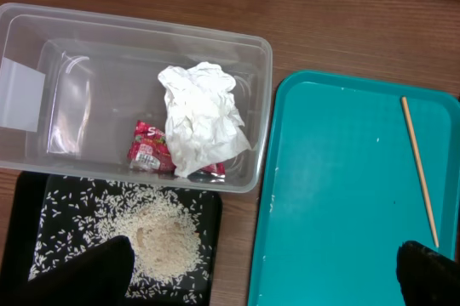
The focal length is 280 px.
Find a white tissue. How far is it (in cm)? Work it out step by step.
Pixel: (206, 140)
Edges: (191, 68), (212, 163)
Apparent size = sqrt((212 - 191)**2 + (163 - 68)**2) = 97 px
True size ~ 13.6 cm
Depth = focal length * true size / apparent size = 280 * 13.6 / 97 = 39.3 cm
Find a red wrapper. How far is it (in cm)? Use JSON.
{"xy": [149, 156], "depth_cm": 37.6}
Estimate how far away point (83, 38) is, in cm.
38.0
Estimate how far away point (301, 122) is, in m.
0.426
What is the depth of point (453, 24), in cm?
45.6
